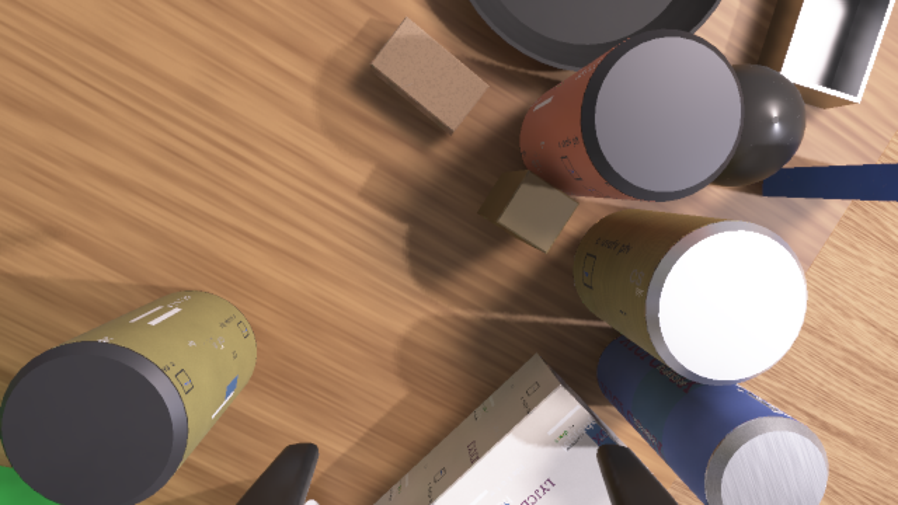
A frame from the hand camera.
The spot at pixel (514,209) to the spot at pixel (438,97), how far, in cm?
9
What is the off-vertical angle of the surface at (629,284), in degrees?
0
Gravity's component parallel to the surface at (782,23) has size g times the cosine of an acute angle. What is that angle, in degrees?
0
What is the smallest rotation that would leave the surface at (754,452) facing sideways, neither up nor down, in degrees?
90
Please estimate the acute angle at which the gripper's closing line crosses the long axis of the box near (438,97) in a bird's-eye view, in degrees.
38
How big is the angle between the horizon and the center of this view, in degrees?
81
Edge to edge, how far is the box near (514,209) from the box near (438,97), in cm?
4
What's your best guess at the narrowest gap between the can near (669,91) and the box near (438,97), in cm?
3
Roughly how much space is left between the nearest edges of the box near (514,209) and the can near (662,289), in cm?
3
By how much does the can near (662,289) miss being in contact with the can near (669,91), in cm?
2
